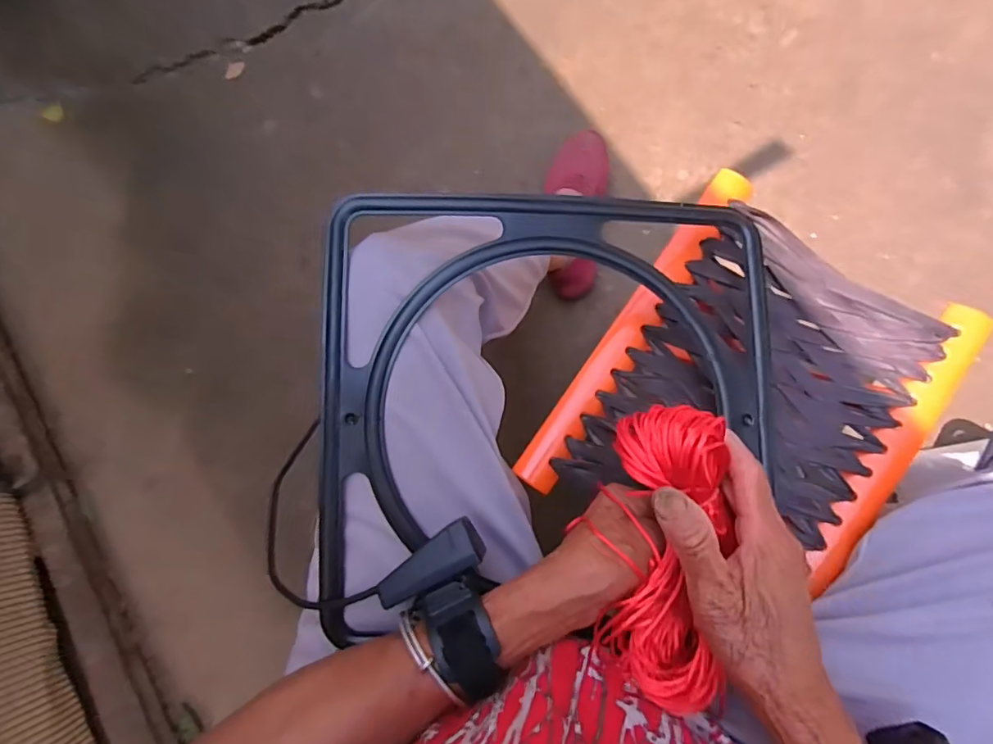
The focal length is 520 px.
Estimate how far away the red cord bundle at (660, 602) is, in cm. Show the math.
Opposite edges: (681, 406), (656, 706)
Real span ≈ 18.4 cm
Span in the image = √((681 - 656)² + (706 - 406)²) = 301 px
Distance = focal length × real span / span in the image = 520 × 18.4 / 301 = 31.8 cm
